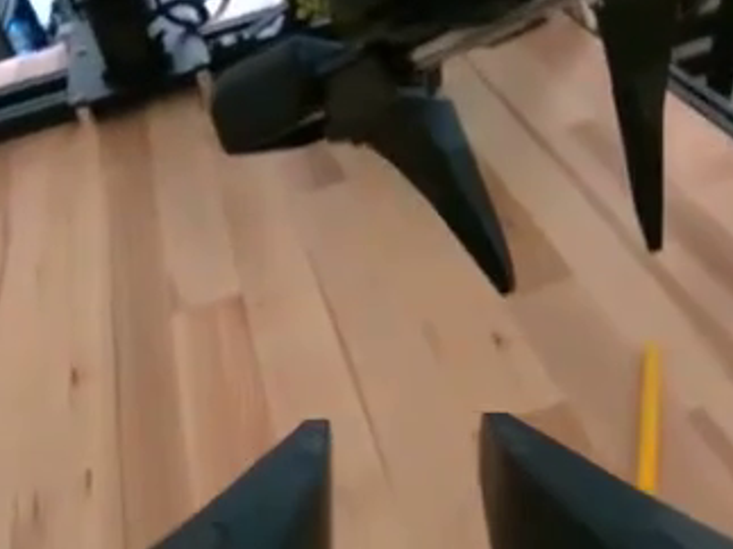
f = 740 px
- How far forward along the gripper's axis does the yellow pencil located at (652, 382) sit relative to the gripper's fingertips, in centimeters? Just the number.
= 21.0
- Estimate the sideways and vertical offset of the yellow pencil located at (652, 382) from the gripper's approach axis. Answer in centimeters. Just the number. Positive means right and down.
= 13.5, 8.6
